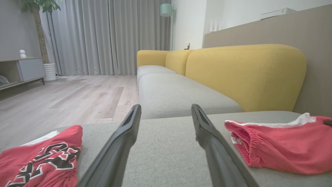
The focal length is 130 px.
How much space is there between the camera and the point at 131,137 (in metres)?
0.075

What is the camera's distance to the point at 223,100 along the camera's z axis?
2.444 ft

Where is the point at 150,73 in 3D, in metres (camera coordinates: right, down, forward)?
(-0.195, -0.329, 1.626)

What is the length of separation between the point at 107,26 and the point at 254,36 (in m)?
3.337

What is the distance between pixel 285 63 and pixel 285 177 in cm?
63.7

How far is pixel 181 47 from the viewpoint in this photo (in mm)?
2681

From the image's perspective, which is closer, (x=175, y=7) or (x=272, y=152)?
(x=272, y=152)

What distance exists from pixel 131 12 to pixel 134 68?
1.409 meters

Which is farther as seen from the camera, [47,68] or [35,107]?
[47,68]

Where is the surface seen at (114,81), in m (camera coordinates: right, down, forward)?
(-1.131, -0.402, 2.803)

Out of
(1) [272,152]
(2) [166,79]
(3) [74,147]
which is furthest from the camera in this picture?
(2) [166,79]

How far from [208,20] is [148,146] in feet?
6.502

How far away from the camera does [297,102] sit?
0.739 meters

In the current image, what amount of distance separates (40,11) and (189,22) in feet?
10.465

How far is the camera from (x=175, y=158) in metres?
0.271

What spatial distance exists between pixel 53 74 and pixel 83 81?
0.602 metres

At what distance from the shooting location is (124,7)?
3.097m

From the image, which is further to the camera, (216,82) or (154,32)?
(154,32)

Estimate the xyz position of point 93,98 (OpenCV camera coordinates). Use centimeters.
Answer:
(-99.4, -0.2, 171.6)

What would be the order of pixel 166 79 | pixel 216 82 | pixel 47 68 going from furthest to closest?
pixel 47 68 > pixel 166 79 > pixel 216 82

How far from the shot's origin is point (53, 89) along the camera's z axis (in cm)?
206.6

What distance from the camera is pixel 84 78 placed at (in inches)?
116.80

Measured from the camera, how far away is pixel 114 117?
1.261 metres
